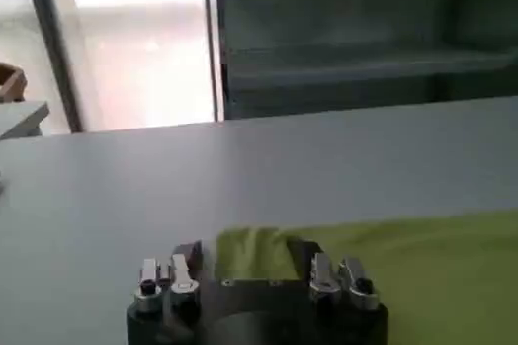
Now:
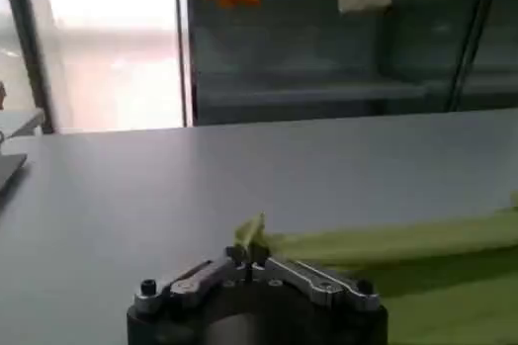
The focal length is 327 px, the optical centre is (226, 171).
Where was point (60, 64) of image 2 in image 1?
[83, 48]
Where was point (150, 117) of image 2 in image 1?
[179, 101]
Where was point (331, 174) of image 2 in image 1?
[436, 200]
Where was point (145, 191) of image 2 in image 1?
[150, 231]
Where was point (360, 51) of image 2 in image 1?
[420, 17]
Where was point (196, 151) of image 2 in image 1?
[226, 159]
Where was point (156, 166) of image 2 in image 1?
[170, 185]
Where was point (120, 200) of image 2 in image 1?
[110, 249]
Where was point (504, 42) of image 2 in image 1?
out of view
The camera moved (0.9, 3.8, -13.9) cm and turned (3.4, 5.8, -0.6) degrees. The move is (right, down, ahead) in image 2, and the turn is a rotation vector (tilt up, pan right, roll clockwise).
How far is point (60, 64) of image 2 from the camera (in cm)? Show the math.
Same point in image 1: (83, 48)
Lens distortion: small
Corrected for the turn = (83, 48) rotated by (-3.4, -5.8, 0.6) degrees = (46, 62)
Disparity in x = 46 - 60 = -14 px
Pixels from centre = 46 - 226 = -180 px
Depth = (focal length * move right - pixels from centre * move ahead) / disparity = (327 * 0.9 - (-180) * (-13.9)) / (-14) = (294.3 - 2502) / (-14) = -2207.7 / (-14) = 157.7 cm
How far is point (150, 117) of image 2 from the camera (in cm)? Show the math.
Same point in image 1: (179, 101)
Lens distortion: small
Corrected for the turn = (179, 101) rotated by (-3.4, -5.8, 0.6) degrees = (146, 119)
Disparity in x = 146 - 150 = -4 px, too small to triangulate
Estimated depth ≈ 171.3 cm
